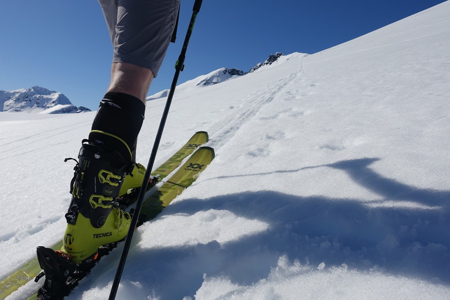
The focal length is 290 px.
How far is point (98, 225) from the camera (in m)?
0.753
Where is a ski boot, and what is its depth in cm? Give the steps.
Location: (97, 202)
Endpoints: (79, 263), (108, 148)
Span in pixels = sqrt((108 - 79)^2 + (263 - 148)^2) = 119 px
Real span: about 29.3 cm
Distance = focal length * real span / span in pixels = 290 * 29.3 / 119 = 71.4 cm
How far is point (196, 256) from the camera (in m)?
0.664
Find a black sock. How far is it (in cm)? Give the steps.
Location: (118, 123)
Endpoints: (114, 149), (123, 93)
Span in pixels = sqrt((123 - 114)^2 + (149 - 93)^2) = 57 px
Real span: about 13.7 cm
Distance = focal length * real span / span in pixels = 290 * 13.7 / 57 = 69.7 cm
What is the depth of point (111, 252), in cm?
80.4
